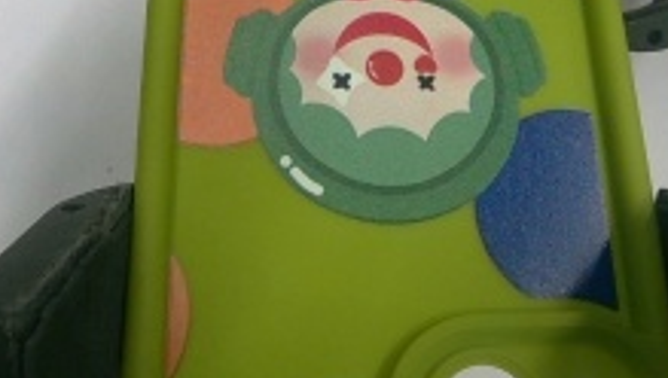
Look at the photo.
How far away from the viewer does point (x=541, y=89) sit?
Depth: 9.0 centimetres.
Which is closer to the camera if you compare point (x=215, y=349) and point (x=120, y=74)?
Point (x=215, y=349), by the look of it.
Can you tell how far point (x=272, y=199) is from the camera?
8.5 centimetres, roughly.
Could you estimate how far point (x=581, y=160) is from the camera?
Approximately 8.7 centimetres.
